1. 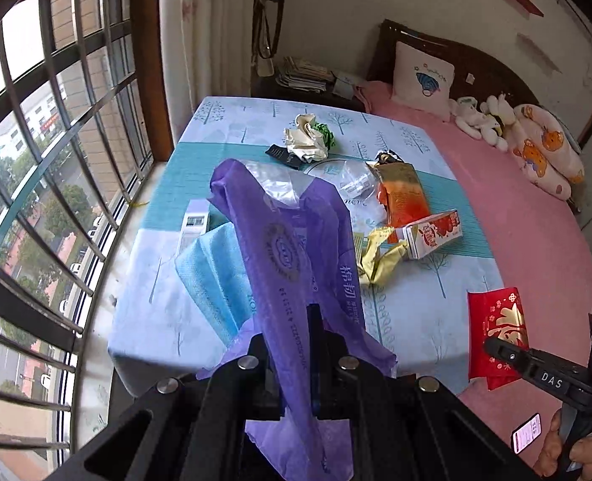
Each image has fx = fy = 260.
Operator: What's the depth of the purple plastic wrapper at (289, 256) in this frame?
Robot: 10.9 centimetres
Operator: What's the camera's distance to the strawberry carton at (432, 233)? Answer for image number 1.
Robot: 36.8 centimetres
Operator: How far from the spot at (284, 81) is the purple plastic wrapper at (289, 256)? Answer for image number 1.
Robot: 125.8 centimetres
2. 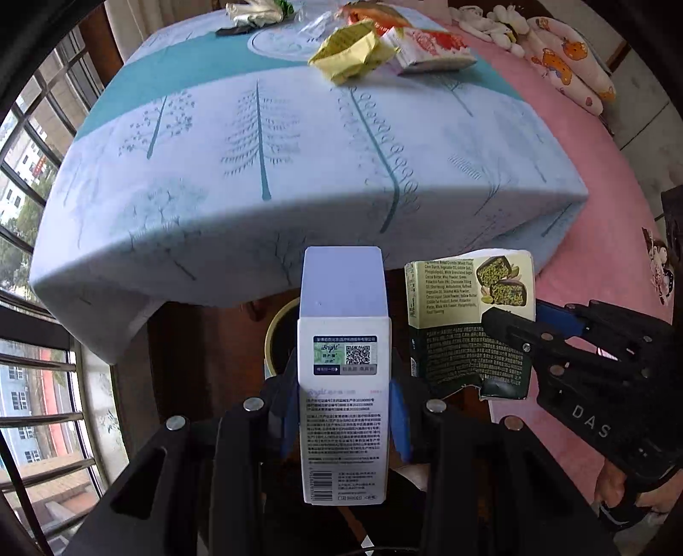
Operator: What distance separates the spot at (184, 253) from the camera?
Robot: 16.7 centimetres
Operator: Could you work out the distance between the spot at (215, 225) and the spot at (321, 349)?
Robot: 11.1 centimetres
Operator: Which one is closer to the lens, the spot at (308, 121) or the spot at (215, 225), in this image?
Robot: the spot at (215, 225)
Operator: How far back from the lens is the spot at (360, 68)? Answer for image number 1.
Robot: 128.8 centimetres
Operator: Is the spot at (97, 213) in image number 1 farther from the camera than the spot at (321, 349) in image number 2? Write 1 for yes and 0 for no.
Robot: 1
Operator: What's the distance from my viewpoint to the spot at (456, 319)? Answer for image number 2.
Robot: 14.5 centimetres
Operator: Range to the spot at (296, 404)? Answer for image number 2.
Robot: 8.8 centimetres
